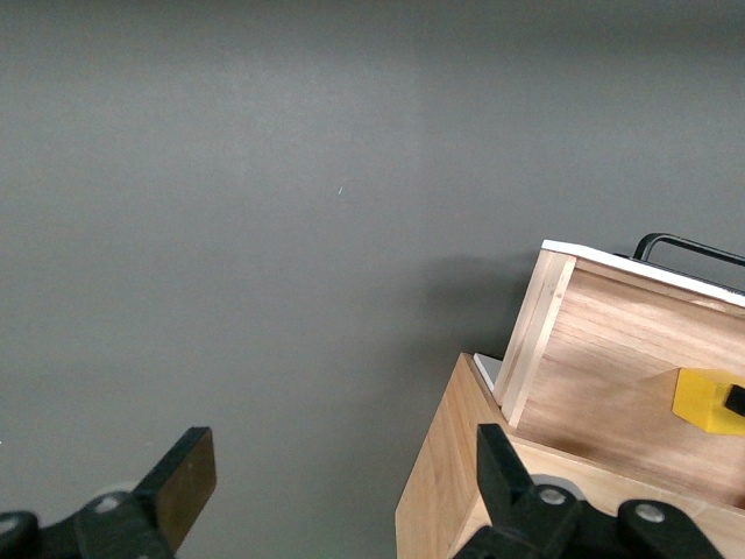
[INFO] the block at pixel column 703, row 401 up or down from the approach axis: down
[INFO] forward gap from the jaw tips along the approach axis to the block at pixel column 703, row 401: 25.7 cm
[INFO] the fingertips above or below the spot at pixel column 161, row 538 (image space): above
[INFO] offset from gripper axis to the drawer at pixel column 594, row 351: right: 23.1 cm; down: 3.1 cm
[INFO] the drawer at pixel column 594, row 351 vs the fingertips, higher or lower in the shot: higher
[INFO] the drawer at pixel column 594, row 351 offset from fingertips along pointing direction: 28.9 cm
